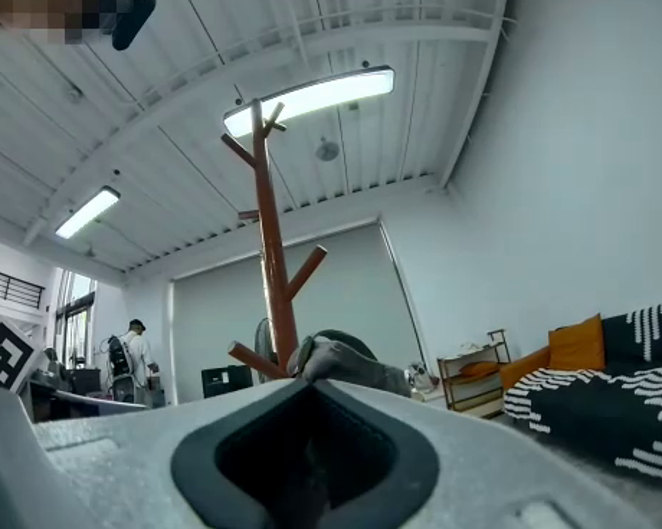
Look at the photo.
**Question:** Can you measure the spot at pixel 315,194 to the spot at pixel 252,275? Report lengths in metres. Round it.
**Answer:** 1.4 metres

**Question:** How far from the camera would you say the spot at pixel 315,194 is? Report lengths in metres. Round it.
**Answer:** 2.7 metres

**Question:** need distance the spot at pixel 153,291 to the spot at pixel 406,246
Report lengths in metres. Round it.
**Answer:** 3.9 metres

